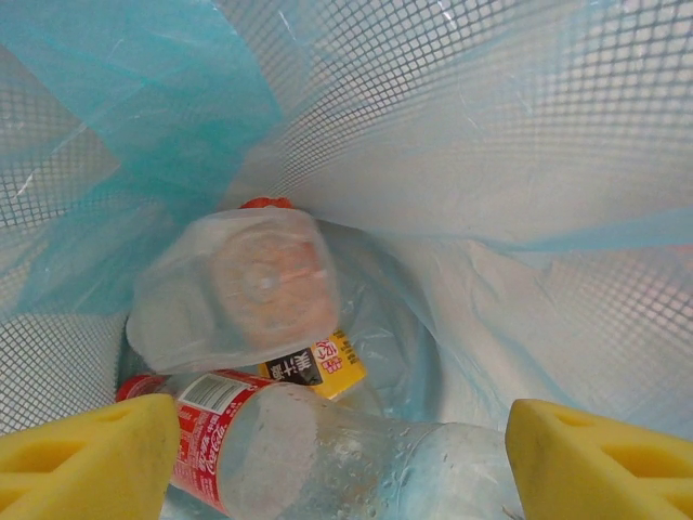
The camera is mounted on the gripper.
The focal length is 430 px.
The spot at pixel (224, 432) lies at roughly 17.9 centimeters from the camera.
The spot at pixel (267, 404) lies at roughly 18.2 centimeters from the camera.
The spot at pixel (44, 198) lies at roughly 15.7 centimeters from the camera.
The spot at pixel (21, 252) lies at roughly 16.2 centimeters from the camera.
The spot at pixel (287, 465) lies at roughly 16.2 centimeters from the camera.
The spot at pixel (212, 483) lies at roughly 17.6 centimeters from the camera.
